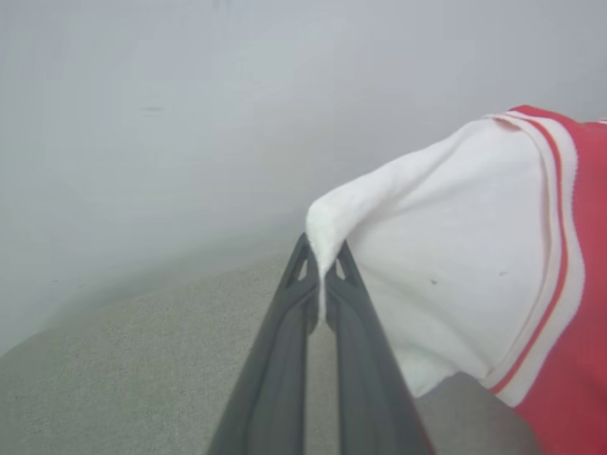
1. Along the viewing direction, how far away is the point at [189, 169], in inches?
Around 16.9 inches.
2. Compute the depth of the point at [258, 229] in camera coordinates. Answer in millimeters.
About 523 millimeters from the camera.
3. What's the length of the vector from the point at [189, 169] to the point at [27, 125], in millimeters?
Close to 176 millimeters.
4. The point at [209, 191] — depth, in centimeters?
It's roughly 45.7 centimeters from the lens.
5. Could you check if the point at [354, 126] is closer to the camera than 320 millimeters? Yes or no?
no
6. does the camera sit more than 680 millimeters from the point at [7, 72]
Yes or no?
no
